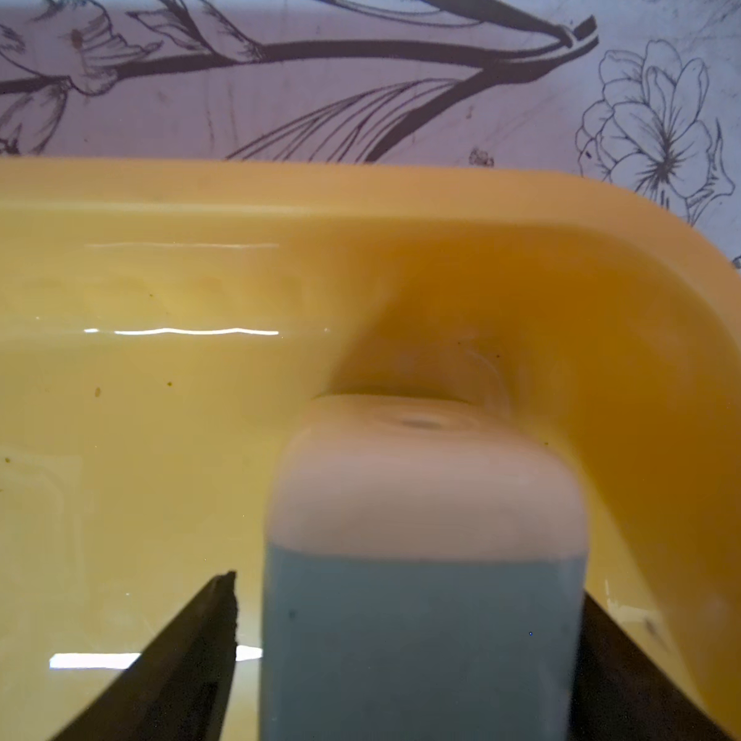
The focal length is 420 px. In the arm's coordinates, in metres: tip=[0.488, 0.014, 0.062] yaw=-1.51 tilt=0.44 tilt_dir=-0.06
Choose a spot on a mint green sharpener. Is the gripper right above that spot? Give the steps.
Mint green sharpener: pixel (423, 513)
Going straight down, the gripper lands at: (393, 601)
Gap right in the picture ≈ 0.003 m
Gap up in the picture ≈ 0.031 m
Picture right, in the arm's axes = (cos(yaw), sin(yaw)) = (cos(-1.51), sin(-1.51)) = (0.061, -0.998)
Picture up, in the arm's axes = (-sin(yaw), cos(yaw)) = (0.998, 0.061)
Move = gap right * picture right + gap up * picture up = 0.003 * (0.061, -0.998) + 0.031 * (0.998, 0.061) = (0.031, -0.001) m
New position = tip + move = (0.488, 0.014) + (0.031, -0.001) = (0.519, 0.013) m
Length of the move = sqrt(0.031^2 + (-0.001)^2) = 0.031 m
Lined up (within 0.02 m)? 0.031 >= 0.02, so no
